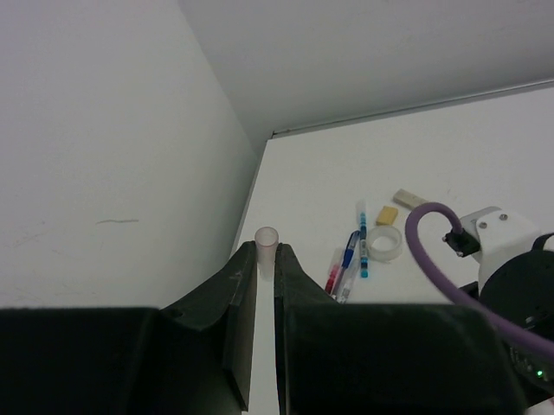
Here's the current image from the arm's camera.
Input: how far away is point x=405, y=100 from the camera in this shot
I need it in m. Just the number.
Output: 0.718
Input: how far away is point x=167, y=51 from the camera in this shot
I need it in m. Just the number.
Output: 0.615
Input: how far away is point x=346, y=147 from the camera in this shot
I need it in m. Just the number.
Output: 0.657
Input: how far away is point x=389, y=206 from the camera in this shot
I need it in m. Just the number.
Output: 0.531
